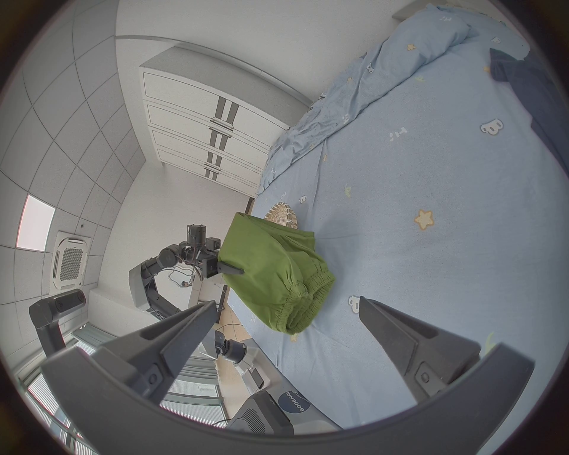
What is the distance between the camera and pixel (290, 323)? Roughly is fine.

31 centimetres

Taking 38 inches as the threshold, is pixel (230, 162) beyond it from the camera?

Yes

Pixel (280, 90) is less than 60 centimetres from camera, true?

No

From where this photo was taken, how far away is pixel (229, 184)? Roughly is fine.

234 centimetres

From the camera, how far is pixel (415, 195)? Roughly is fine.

23 centimetres

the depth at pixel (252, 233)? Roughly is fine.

35 centimetres

